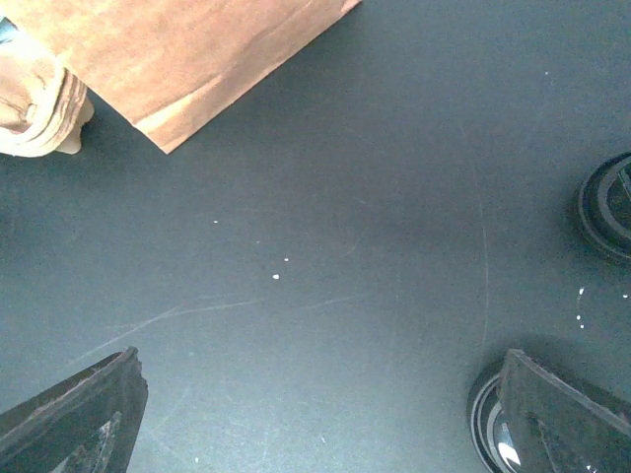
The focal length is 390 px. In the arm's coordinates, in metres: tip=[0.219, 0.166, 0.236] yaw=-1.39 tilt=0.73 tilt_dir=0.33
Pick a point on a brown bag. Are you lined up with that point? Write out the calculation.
Brown bag: pixel (170, 63)
Spot straight below the gripper: (358, 353)
Error right in the image ≈ -0.134 m
Error up in the image ≈ 0.215 m
Image right, in the arm's axes = (cos(yaw), sin(yaw)) = (cos(-1.39), sin(-1.39)) = (0.180, -0.984)
Image up, in the arm's axes = (-sin(yaw), cos(yaw)) = (0.984, 0.180)
Move = error right · image right + error up · image up = -0.134 · (0.180, -0.984) + 0.215 · (0.984, 0.180) = (0.187, 0.171) m
Target = tip + move = (0.219, 0.166) + (0.187, 0.171) = (0.406, 0.337) m
Length of the move = √(0.187² + 0.171²) = 0.253 m
Lined up (within 0.02 m)? 0.253 ≥ 0.02, so no
